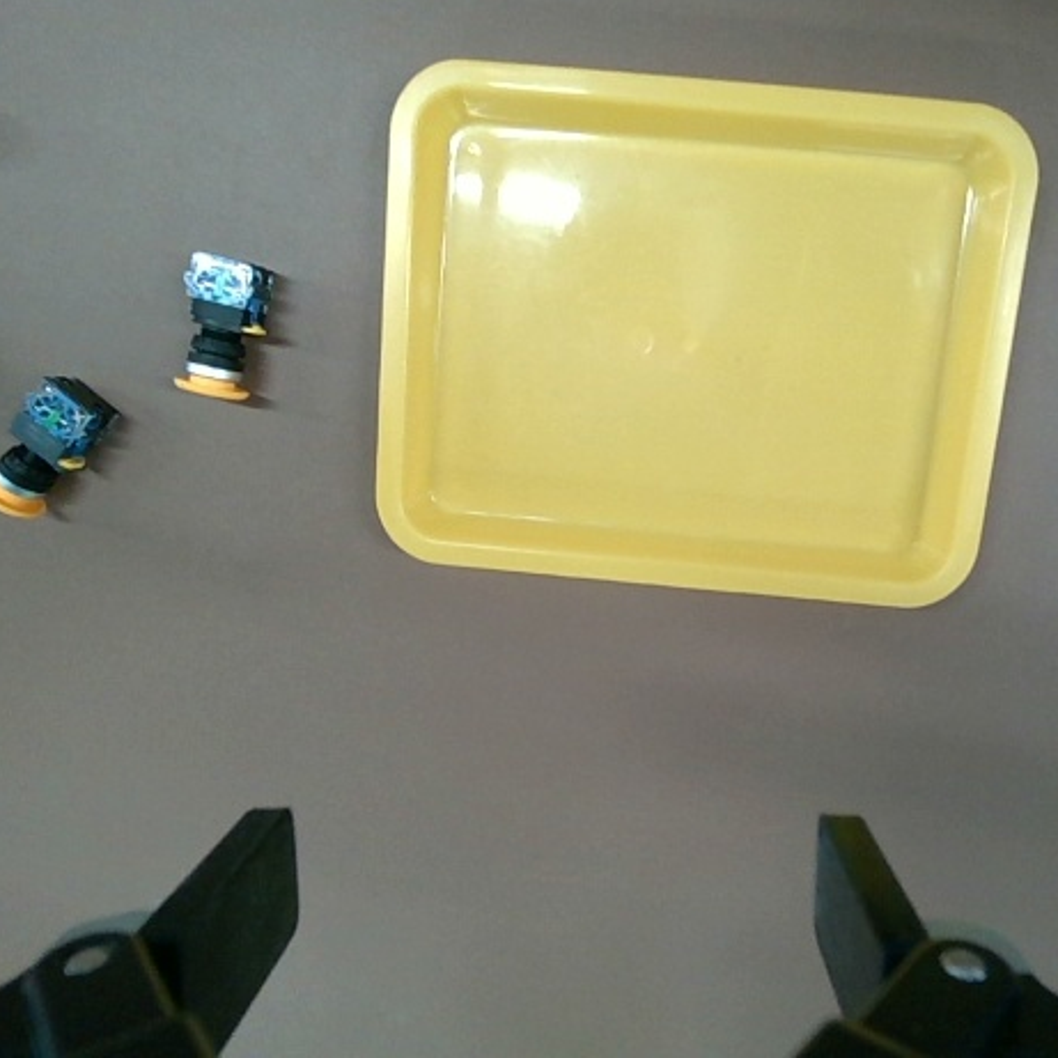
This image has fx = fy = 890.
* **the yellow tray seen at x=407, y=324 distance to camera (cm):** 47
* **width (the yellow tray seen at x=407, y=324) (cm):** 34
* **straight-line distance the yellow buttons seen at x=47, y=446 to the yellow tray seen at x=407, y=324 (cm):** 22
